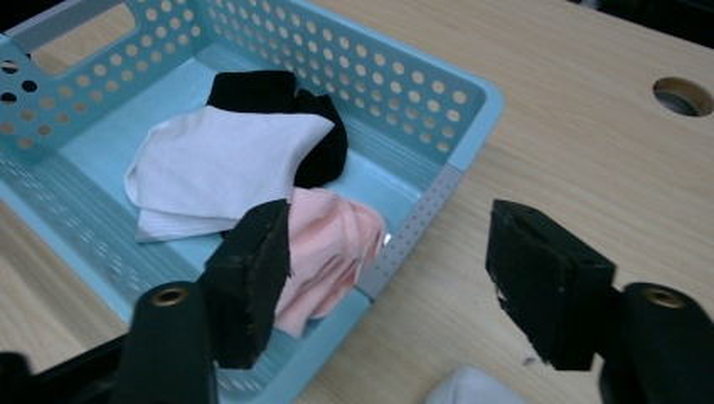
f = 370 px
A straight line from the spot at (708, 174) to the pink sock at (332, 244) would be 29.3 cm long.
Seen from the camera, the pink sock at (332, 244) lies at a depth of 22.5 cm.
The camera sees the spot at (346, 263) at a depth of 21.2 cm.
